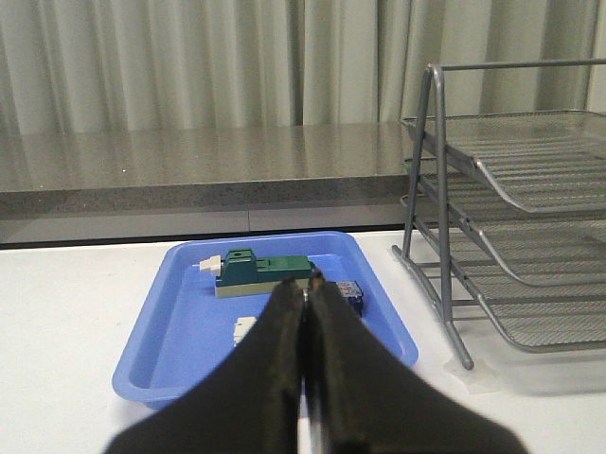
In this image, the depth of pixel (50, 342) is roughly 19.8 inches.
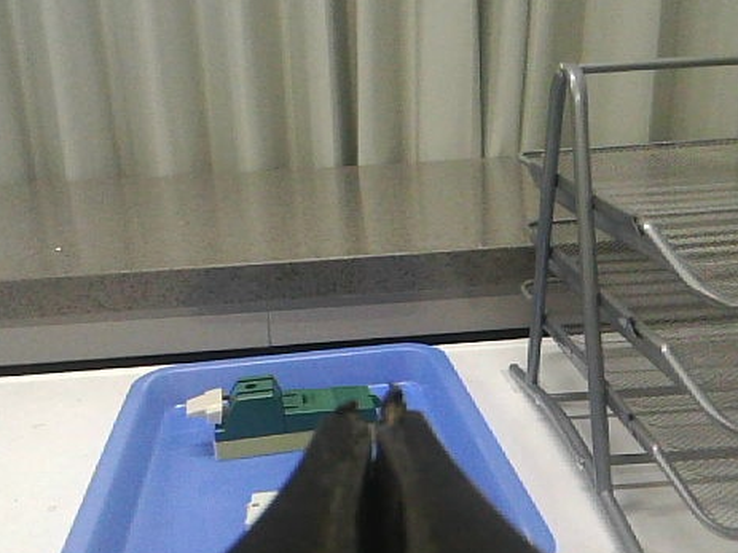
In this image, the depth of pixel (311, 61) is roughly 50.1 inches.
